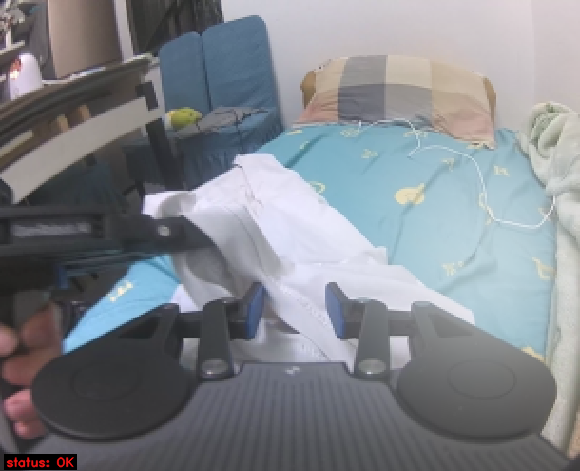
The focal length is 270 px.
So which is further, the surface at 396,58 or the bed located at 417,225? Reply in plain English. Given the surface at 396,58 and the bed located at 417,225, the farther one from the lens is the surface at 396,58.
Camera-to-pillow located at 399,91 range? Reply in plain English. The pillow located at 399,91 sits 0.826 meters from the camera.
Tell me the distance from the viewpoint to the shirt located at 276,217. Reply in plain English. Looking through the camera, the shirt located at 276,217 is about 0.378 meters away.
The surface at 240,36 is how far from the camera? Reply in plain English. The surface at 240,36 sits 1.118 meters from the camera.
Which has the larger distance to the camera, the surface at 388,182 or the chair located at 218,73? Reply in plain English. Comparing the surface at 388,182 with the chair located at 218,73, the object at greater depth is the chair located at 218,73.
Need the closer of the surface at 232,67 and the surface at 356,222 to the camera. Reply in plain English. Of the surface at 232,67 and the surface at 356,222, the one in front from the camera's view is the surface at 356,222.
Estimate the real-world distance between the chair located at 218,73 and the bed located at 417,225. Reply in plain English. Measured point to point, the chair located at 218,73 and the bed located at 417,225 are 1.316 meters apart.
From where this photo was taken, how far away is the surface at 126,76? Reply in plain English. Relative to the camera, the surface at 126,76 sits at a depth of 0.642 meters.
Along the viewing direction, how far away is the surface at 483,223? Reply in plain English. The distance from the camera to the surface at 483,223 is 0.371 meters.
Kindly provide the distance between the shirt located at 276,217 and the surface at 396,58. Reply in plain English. Measured in 3D, the distance from the shirt located at 276,217 to the surface at 396,58 is 0.916 meters.
